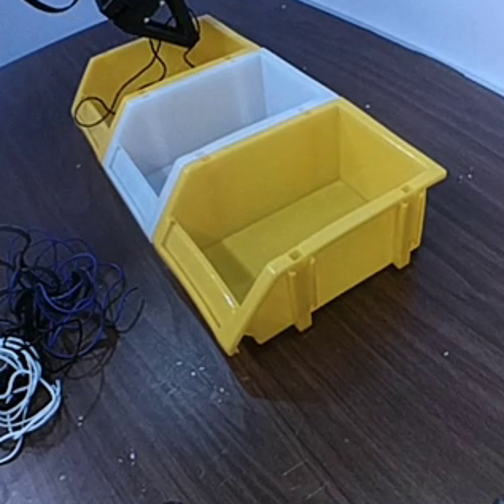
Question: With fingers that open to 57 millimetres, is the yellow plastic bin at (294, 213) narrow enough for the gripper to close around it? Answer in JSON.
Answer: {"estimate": false}

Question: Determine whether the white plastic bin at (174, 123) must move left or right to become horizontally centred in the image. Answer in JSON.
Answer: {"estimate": "right"}

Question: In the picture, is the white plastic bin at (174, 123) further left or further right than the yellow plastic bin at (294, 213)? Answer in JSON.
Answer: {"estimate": "left"}

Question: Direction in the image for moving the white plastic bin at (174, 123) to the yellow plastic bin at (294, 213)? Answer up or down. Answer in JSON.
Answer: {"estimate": "down"}

